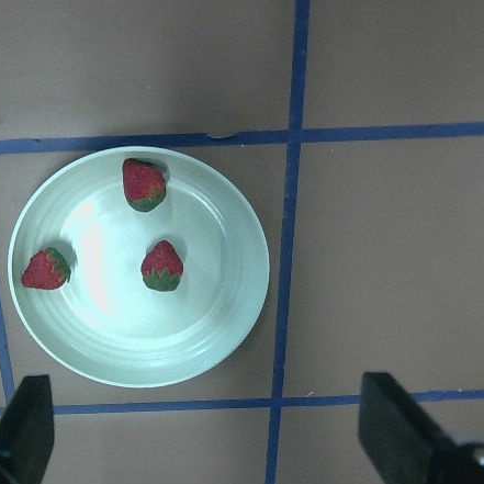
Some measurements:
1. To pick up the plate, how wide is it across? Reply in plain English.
About 19.5 cm.
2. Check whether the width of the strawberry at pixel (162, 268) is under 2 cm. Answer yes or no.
No
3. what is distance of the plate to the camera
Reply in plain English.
42.4 cm from the camera.
